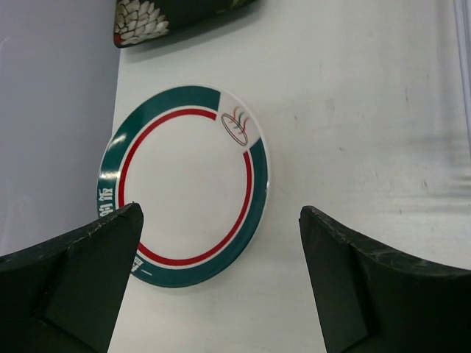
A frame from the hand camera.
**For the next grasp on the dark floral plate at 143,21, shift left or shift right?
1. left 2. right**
1.

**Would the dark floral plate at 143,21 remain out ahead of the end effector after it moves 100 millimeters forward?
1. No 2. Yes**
2.

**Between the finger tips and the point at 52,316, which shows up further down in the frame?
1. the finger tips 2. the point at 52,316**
2.

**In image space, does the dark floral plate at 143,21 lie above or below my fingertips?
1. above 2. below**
1.

